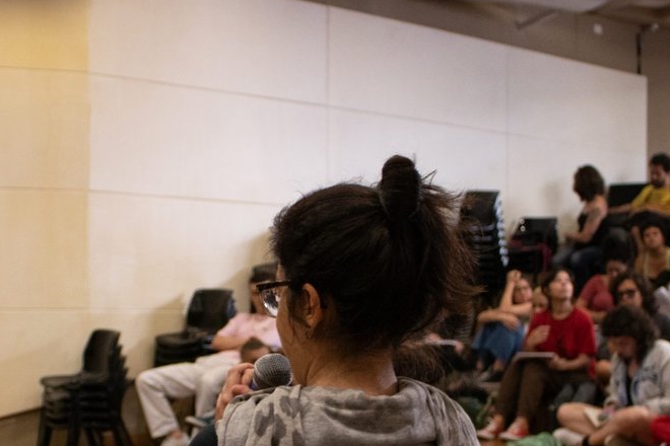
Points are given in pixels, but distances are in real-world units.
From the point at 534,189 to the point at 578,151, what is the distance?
636 mm

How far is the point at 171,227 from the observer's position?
7.60m

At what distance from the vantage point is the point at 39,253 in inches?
281

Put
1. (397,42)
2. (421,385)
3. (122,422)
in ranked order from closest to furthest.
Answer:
(421,385) → (122,422) → (397,42)

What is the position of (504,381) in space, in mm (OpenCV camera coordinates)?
(880, 836, 6779)

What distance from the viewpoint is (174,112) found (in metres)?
7.63

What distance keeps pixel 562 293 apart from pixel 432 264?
18.1ft

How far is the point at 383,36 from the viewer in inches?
346

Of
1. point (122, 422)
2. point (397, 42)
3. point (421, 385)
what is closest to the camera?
point (421, 385)

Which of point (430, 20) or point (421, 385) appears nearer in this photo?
point (421, 385)

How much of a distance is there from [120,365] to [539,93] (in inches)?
171

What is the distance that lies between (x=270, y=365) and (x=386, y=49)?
748 centimetres

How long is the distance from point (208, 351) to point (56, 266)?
998 mm

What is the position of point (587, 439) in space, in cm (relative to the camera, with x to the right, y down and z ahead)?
(115, 99, 594)

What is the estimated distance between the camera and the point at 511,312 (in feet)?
25.4

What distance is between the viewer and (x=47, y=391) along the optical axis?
6.90m

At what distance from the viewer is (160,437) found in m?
6.80

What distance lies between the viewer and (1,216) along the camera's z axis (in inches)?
279

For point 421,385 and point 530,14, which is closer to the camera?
point 421,385

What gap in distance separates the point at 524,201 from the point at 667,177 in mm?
1082

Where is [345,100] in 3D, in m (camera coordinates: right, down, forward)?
(0.06, -0.79, 8.49)

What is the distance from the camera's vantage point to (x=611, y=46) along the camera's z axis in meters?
10.8

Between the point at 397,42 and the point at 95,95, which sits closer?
the point at 95,95
